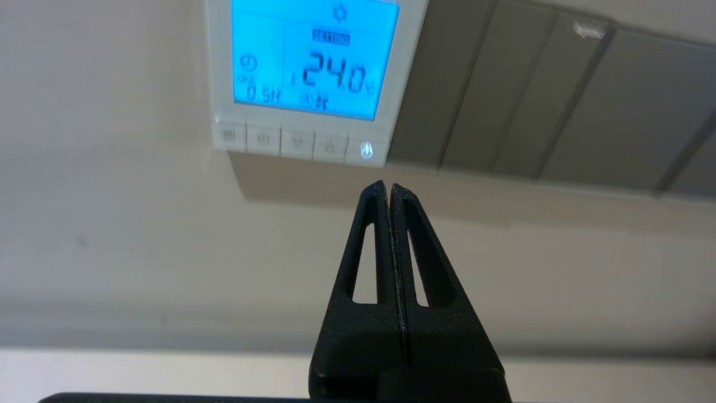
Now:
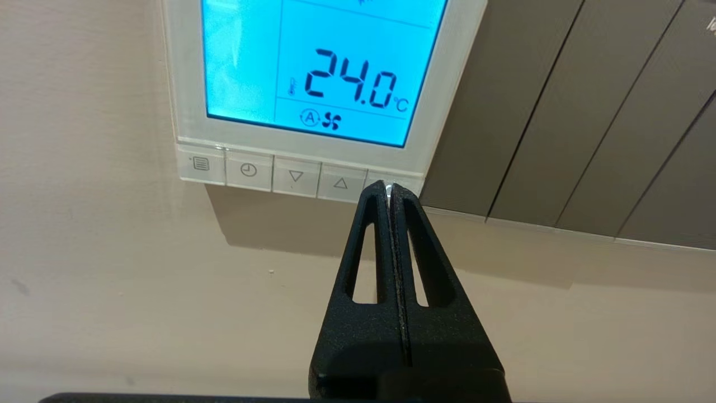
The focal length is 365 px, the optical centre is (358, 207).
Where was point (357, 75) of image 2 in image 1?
[338, 70]
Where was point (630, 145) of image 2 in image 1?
[536, 113]
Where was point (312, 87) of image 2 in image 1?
[307, 79]
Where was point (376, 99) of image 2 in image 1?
[352, 87]
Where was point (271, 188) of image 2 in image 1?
[279, 153]
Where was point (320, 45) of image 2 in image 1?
[312, 50]
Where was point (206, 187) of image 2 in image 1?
[228, 152]
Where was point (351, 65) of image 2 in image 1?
[333, 63]
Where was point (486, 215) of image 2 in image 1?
[438, 168]
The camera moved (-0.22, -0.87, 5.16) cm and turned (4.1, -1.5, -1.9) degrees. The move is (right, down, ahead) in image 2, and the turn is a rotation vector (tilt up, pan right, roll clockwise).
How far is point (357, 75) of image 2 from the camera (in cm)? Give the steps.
Match in image 1: (338, 70)
Lens distortion: small
With the camera's turn undone = (338, 70) rotated by (-4.1, 1.5, 1.9) degrees = (352, 99)
Shift in y = 99 - 75 = 24 px
Pixels from centre = 99 - 207 = -108 px
Depth = (focal length * move down - pixels from centre * move ahead) / shift = (365 * (-0.87) - (-108) * 5.16) / 24 = (-317.55 - (-557.28)) / 24 = 239.73 / 24 = 10.0 cm
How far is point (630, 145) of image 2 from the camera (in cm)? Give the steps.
Match in image 1: (536, 113)
Lens distortion: small
With the camera's turn undone = (536, 113) rotated by (-4.1, 1.5, 1.9) degrees = (548, 145)
Shift in x = 548 - 630 = -82 px
Pixels from centre = 548 - 358 = 190 px
Depth = (focal length * move right - pixels from centre * move ahead) / shift = (365 * (-0.22) - 190 * 5.16) / (-82) = (-80.3 - 980.4) / (-82) = -1060.7 / (-82) = 12.9 cm
